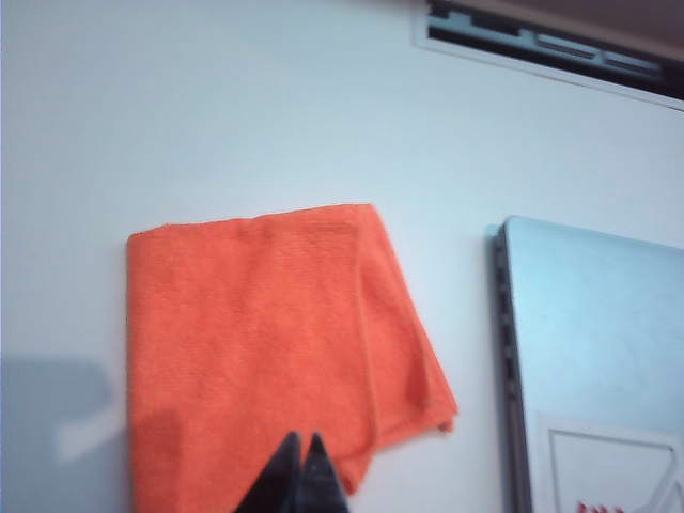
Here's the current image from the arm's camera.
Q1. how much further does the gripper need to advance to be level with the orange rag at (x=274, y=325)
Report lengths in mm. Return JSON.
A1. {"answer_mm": 153}

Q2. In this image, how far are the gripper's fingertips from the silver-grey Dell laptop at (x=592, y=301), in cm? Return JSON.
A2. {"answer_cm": 27.5}

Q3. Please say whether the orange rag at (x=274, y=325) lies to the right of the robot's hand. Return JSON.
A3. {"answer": false}

